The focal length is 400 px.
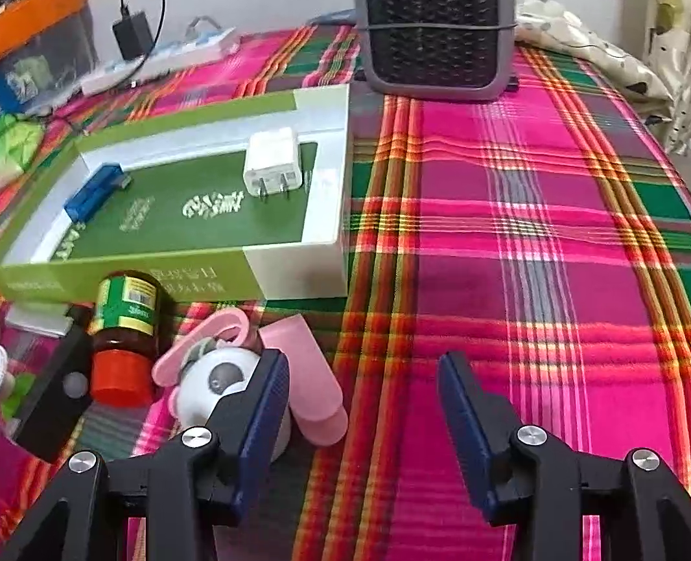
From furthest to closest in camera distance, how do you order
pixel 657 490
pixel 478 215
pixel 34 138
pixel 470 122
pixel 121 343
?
pixel 34 138 → pixel 470 122 → pixel 478 215 → pixel 121 343 → pixel 657 490

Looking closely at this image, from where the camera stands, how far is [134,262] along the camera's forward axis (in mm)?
161

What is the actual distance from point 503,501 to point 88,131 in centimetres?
47.8

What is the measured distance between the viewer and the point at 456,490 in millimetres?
119

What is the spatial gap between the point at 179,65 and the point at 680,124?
2.518 feet

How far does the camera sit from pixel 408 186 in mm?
218

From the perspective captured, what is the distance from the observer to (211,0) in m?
0.548

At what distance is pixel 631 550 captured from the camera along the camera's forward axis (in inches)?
1.75

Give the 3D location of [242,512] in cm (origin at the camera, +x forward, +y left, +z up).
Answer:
(6.9, 2.1, -4.7)

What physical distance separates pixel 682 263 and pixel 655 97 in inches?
15.51

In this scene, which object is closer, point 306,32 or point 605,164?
point 605,164

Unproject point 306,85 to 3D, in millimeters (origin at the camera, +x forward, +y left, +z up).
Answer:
(317, 35, 169)

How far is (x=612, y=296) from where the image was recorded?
15.5 centimetres

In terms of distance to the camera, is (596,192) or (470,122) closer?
(596,192)

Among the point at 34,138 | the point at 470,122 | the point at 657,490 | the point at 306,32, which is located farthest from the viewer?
the point at 306,32

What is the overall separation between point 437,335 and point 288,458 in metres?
0.076

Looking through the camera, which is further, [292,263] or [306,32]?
[306,32]

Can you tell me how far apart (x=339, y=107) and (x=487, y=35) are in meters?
0.117

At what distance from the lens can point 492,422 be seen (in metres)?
0.082

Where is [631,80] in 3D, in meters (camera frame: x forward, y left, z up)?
(0.355, -0.356, 0.246)

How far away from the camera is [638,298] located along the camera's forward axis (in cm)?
15.1

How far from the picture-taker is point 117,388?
0.436 feet

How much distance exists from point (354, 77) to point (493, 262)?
0.786ft
